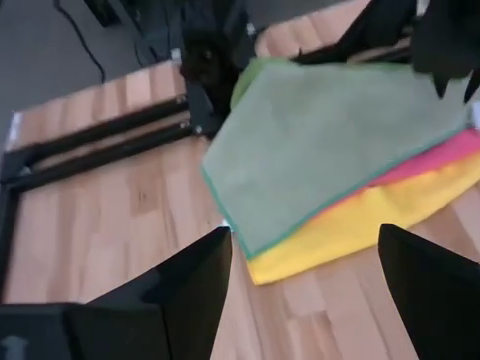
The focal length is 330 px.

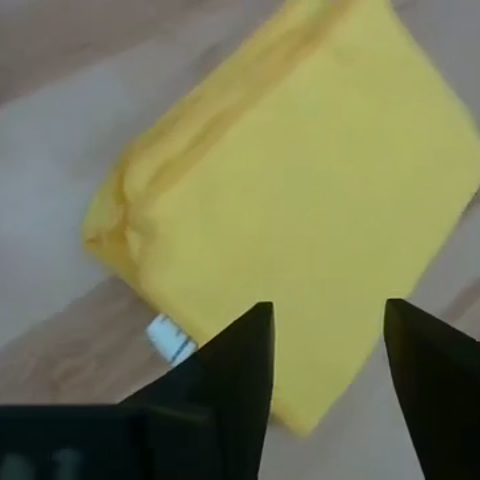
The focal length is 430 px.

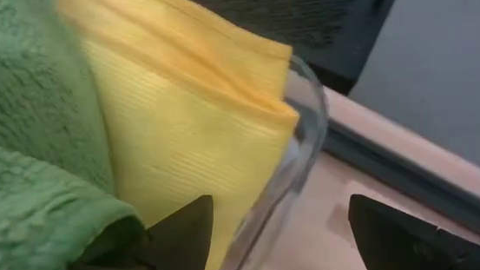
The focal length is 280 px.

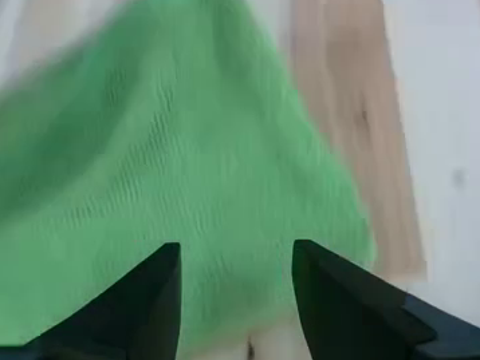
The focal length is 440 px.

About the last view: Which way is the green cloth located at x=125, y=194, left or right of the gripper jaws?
left

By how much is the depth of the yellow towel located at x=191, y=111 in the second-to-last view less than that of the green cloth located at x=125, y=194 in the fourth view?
4.7 centimeters

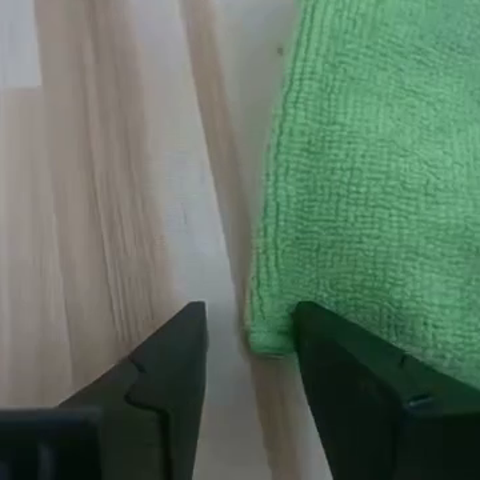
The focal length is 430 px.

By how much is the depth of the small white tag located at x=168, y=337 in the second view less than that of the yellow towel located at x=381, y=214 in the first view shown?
16.0 centimeters

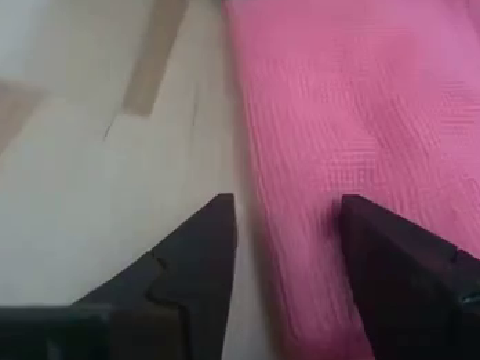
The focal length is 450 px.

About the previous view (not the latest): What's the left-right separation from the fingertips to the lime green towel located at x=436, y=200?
right 4.4 centimeters

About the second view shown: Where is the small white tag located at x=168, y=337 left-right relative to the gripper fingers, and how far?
left 6.6 centimeters

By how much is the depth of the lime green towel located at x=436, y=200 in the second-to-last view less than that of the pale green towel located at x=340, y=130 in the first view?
29.6 centimeters

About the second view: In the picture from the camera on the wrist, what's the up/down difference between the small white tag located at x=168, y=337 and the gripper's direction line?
down 5.4 centimeters

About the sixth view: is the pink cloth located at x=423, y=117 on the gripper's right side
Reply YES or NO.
YES

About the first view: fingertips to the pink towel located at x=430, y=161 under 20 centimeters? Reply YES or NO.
NO

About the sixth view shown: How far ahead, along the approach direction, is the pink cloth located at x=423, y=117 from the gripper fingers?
about 3.2 centimeters

